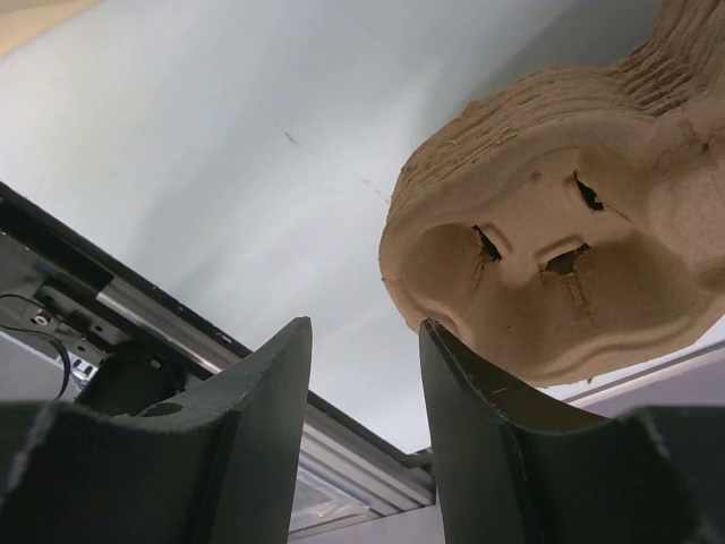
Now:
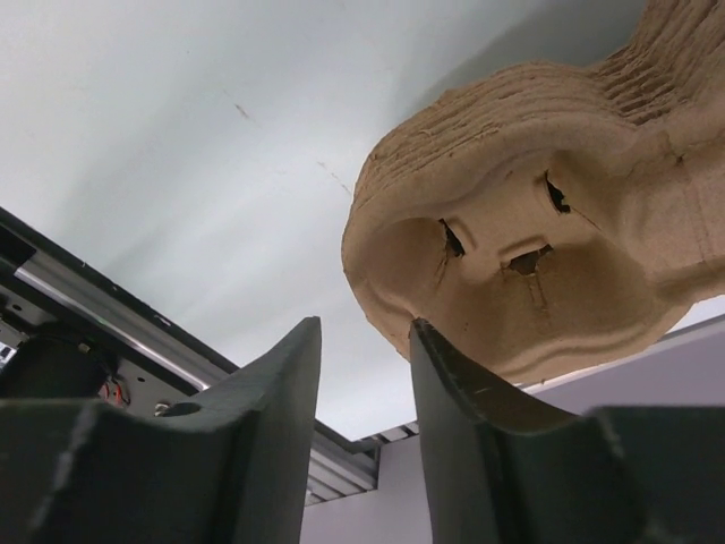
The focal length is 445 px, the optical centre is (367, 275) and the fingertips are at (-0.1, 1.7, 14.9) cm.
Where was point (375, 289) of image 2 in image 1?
[413, 295]
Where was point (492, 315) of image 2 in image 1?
[533, 317]
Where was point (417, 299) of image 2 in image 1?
[455, 304]
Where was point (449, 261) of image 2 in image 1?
[485, 266]
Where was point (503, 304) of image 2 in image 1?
[543, 305]
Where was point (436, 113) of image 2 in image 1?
[462, 124]
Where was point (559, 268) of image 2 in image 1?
[597, 265]
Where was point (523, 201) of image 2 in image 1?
[555, 201]
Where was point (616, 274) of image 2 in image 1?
[657, 268]
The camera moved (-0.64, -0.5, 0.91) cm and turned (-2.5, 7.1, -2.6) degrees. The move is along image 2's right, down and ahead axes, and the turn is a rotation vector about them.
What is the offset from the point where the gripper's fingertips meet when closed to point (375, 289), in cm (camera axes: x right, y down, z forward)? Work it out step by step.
In image 1: (413, 295)
Lens distortion: small
Corrected for the turn = (413, 295) rotated by (2.5, -7.1, 2.6) degrees = (357, 276)
Disparity in x = 357 - 375 = -18 px
Pixels from centre = 357 - 367 = -10 px
Depth = (focal length * move right - pixels from centre * move ahead) / disparity = (445 * (-0.64) - (-10) * 0.91) / (-18) = (-284.8 - (-9.1)) / (-18) = -275.7 / (-18) = 15.3 cm
Right of the camera = (x - centre x) * depth / focal length = (375 - 367) * 15.3 / 445 = 0.3 cm
Down from the camera = (y - centre y) * depth / focal length = (289 - 275) * 15.3 / 445 = 0.5 cm
Offset = (right, down, depth) - fingertips = (0.3, 0.5, 15.3) - (-0.1, 1.7, 14.9) = (0.4, -1.2, 0.4) cm
Between the fingers? maybe
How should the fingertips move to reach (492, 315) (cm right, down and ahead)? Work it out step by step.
In image 1: (533, 317)
Lens distortion: small
Corrected for the turn = (533, 317) rotated by (2.5, -7.1, 2.6) degrees = (471, 302)
Disparity in x = 471 - 492 = -21 px
Pixels from centre = 471 - 367 = 104 px
Depth = (focal length * move right - pixels from centre * move ahead) / disparity = (445 * (-0.64) - 104 * 0.91) / (-21) = (-284.8 - 94.64) / (-21) = -379.44 / (-21) = 18.1 cm
Right of the camera = (x - centre x) * depth / focal length = (492 - 367) * 18.1 / 445 = 5.1 cm
Down from the camera = (y - centre y) * depth / focal length = (315 - 275) * 18.1 / 445 = 1.6 cm
Offset = (right, down, depth) - fingertips = (5.1, 1.6, 18.1) - (-0.1, 1.7, 14.9) = (5.2, -0.1, 3.2) cm
Between the fingers? no
